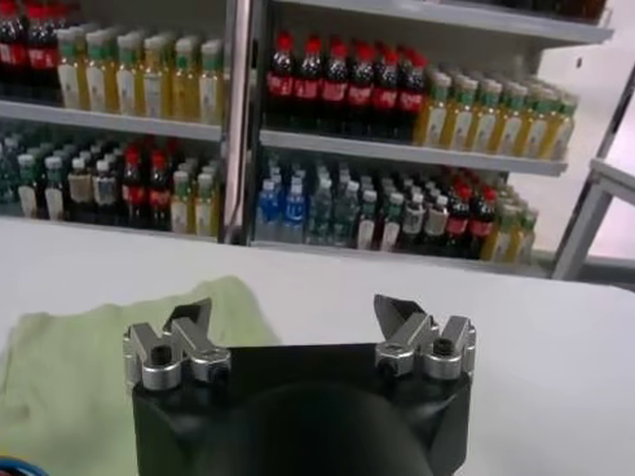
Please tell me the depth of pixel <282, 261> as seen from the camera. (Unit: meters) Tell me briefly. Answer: From the lens, pixel <282, 261> is about 0.41 meters away.
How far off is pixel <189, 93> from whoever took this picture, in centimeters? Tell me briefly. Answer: The distance between the lens and pixel <189, 93> is 113 centimeters.
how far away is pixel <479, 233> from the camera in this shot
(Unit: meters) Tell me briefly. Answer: The camera is separated from pixel <479, 233> by 1.31 meters.
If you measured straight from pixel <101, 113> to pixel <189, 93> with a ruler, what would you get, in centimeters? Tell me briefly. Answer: From pixel <101, 113> to pixel <189, 93> it is 23 centimeters.
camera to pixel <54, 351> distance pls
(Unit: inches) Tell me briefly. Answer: Along the camera's viewing axis, pixel <54, 351> is 10 inches out.
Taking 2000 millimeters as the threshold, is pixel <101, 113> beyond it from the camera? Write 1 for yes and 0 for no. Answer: 0
